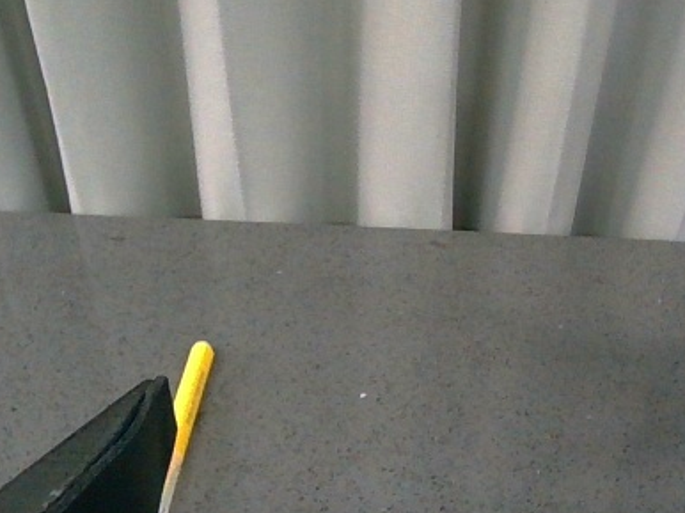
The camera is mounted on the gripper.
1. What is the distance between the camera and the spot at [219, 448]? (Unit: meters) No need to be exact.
0.43
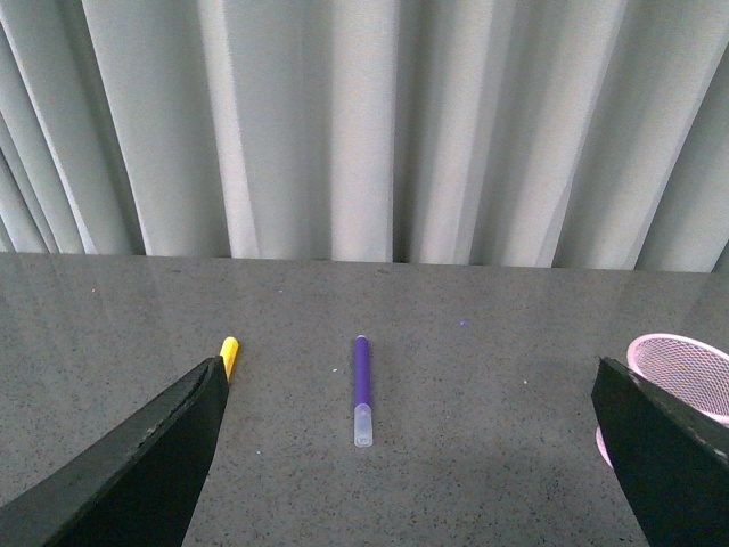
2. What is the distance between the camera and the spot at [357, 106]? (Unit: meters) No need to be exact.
0.55
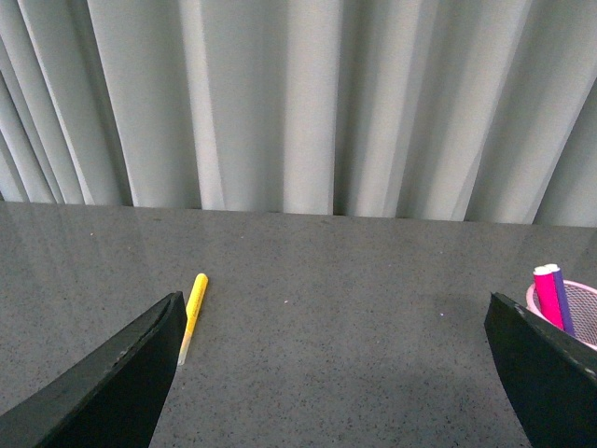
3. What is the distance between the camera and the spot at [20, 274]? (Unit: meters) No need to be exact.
0.50
